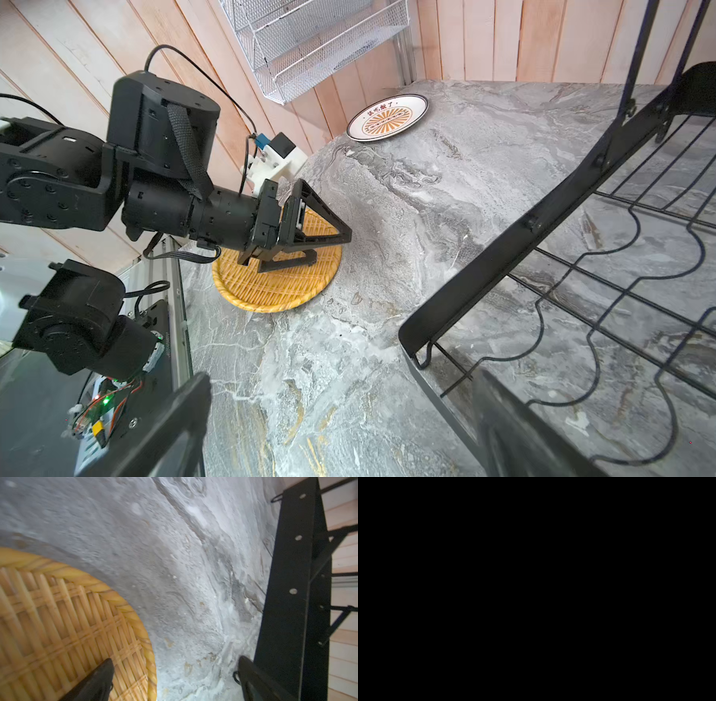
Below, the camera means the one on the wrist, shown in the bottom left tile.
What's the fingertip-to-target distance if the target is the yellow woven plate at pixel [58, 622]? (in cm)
Around 8.2 centimeters.
